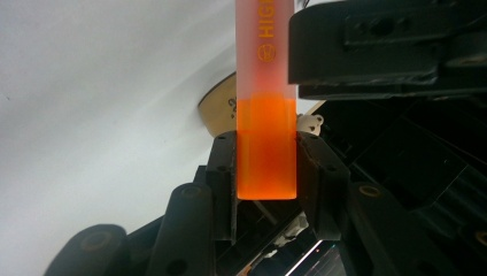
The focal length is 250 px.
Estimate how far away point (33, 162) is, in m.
0.166
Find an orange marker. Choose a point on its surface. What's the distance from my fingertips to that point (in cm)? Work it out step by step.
Where the fingertips would meet: pixel (262, 152), depth: about 11.2 cm
Orange marker: pixel (265, 94), depth: about 8.5 cm
Ahead = object depth - fingertip depth = 8.5 - 11.2 = -2.7 cm
Right of the fingertips: about -0.1 cm
Down from the fingertips: about -2.1 cm
Straight-line distance = sqrt(ahead^2 + right^2 + down^2) = sqrt((-2.7)^2 + (-0.1)^2 + (-2.1)^2) = 3.4 cm
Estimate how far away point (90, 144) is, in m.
0.188
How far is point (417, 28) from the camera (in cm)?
5.5
